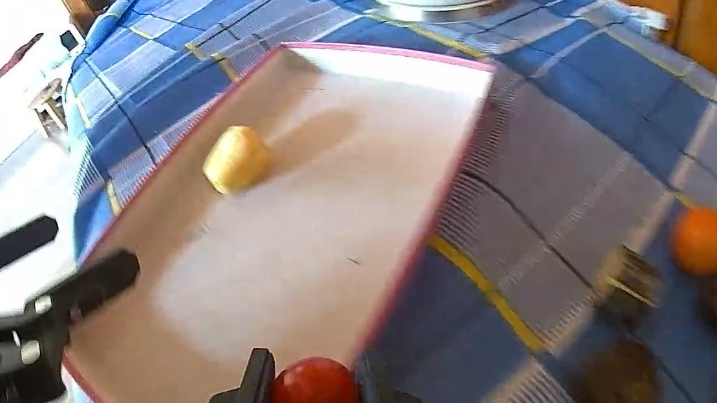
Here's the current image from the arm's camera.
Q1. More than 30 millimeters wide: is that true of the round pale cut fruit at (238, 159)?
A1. Yes

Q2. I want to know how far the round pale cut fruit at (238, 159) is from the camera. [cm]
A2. Approximately 24.4 centimeters

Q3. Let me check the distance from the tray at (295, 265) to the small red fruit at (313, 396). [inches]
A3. Approximately 4.8 inches

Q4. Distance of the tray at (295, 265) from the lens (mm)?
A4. Approximately 220 millimeters

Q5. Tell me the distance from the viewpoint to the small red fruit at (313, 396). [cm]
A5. Approximately 10.5 centimeters

